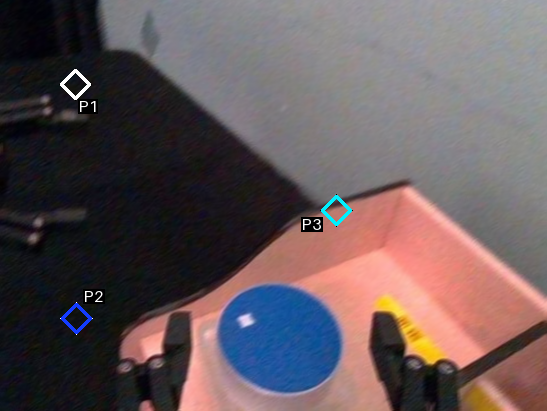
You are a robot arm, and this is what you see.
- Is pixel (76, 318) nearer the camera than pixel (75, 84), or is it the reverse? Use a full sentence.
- Between pixel (76, 318) and pixel (75, 84), the one that comes first in depth is pixel (76, 318).
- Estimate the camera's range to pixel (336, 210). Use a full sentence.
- Measured from the camera, pixel (336, 210) is 10.3 inches away.
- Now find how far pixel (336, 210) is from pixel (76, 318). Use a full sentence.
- distance from pixel (76, 318) to pixel (336, 210) is roughly 8.8 inches
